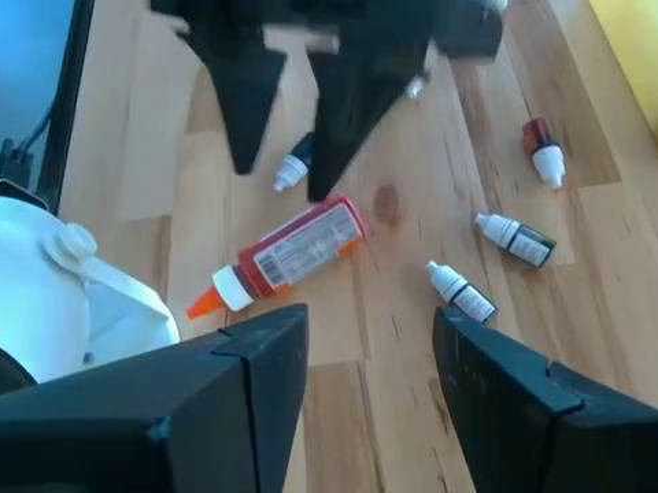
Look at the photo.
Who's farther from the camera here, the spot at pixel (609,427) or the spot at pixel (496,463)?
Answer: the spot at pixel (496,463)
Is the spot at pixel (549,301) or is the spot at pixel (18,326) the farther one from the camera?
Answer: the spot at pixel (549,301)
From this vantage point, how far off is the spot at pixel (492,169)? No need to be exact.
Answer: 12 in
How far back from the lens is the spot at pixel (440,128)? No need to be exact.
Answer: 13 in
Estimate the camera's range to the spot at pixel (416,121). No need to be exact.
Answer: 13 in
